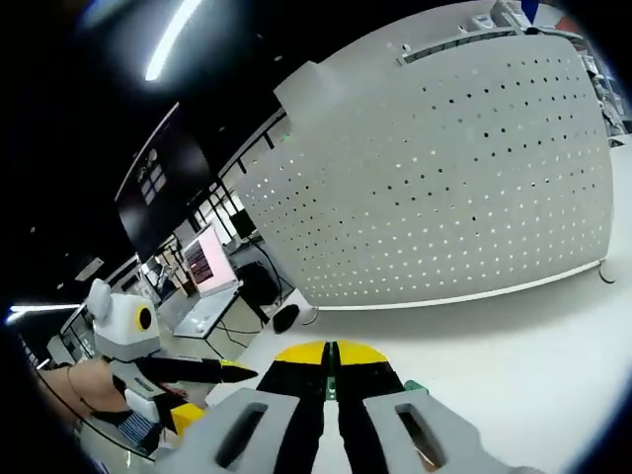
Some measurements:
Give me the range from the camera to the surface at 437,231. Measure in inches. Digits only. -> 10.8
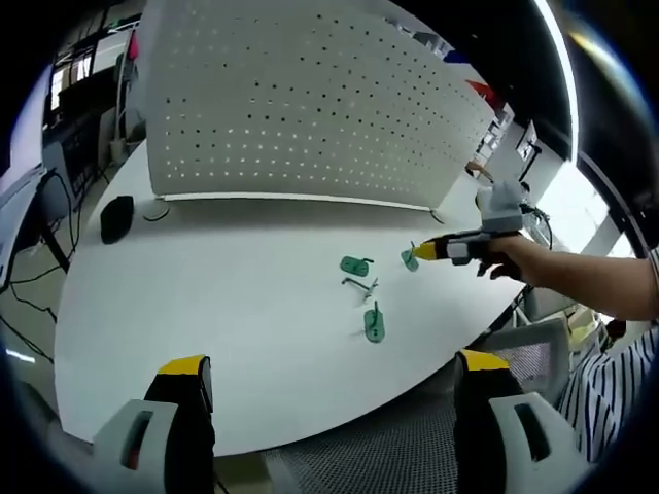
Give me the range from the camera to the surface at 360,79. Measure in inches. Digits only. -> 10.2
